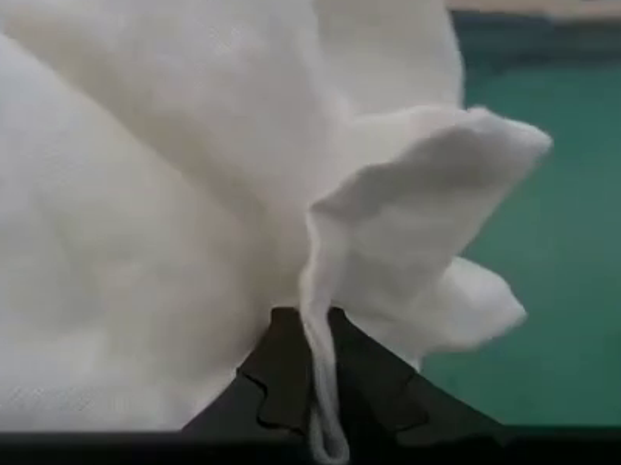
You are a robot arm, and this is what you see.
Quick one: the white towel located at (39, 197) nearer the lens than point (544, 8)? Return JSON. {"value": true}
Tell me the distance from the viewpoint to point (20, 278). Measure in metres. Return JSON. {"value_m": 0.132}
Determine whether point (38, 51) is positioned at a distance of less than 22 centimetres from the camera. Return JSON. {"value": true}
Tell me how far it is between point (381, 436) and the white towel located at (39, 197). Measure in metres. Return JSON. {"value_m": 0.120}
